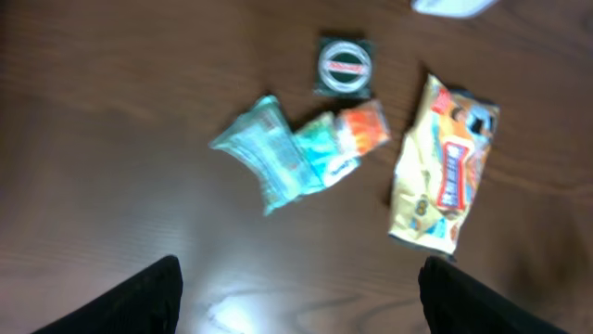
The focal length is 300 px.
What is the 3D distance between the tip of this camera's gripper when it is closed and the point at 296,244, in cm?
29.2

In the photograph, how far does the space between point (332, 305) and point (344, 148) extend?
8.46 inches

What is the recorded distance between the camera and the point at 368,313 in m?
0.41

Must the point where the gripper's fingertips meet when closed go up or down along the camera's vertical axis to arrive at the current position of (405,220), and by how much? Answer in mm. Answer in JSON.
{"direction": "down", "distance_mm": 30}

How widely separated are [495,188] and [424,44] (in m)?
0.23

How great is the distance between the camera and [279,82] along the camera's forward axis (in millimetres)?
353

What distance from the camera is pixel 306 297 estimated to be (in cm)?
39.1

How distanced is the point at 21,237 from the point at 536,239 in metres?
0.67

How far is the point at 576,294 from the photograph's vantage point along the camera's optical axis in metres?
0.48

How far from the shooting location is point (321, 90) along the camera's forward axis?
345 millimetres

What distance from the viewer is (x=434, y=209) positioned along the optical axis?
1.194ft

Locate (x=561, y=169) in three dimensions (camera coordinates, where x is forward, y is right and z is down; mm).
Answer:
(449, 397, 3)

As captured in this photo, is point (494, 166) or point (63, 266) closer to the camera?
point (63, 266)

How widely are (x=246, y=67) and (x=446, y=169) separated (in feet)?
0.88

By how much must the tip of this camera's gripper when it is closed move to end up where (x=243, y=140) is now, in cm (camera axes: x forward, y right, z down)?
(22.4, -5.8, -6.2)

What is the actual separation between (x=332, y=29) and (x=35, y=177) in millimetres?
365

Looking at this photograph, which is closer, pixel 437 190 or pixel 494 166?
pixel 437 190

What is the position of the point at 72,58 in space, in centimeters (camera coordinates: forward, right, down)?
(30.8, -23.4, -11.2)

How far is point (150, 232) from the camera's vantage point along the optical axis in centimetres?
34.3

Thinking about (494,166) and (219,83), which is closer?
(219,83)

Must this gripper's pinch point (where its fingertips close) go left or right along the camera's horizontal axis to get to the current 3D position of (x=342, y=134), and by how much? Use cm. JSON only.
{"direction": "right", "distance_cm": 4.9}

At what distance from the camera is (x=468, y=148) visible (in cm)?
38.0

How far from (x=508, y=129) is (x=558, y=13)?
0.17 metres

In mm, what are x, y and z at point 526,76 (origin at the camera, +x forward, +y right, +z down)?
(419, 321, -128)

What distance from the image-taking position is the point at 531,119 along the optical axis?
428 mm
